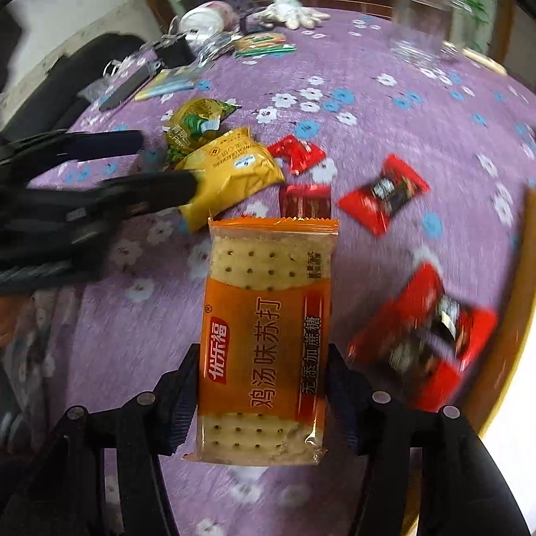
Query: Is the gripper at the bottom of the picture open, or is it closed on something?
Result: It is closed around a packet, with a jaw on each side of it.
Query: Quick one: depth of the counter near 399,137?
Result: 169 mm
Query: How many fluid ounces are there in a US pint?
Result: 16 fluid ounces
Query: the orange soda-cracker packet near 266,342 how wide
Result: 55 mm
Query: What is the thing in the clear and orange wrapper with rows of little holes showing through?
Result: It is a packet of soda crackers, labelled in Chinese as chicken soup flavour.
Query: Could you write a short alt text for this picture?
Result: A black robotic gripper holds a packaged snack above a purple flowered tablecloth scattered with red and yellow packets.
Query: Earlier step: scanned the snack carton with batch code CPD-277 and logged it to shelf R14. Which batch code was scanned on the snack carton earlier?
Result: The batch code was CPD-277.
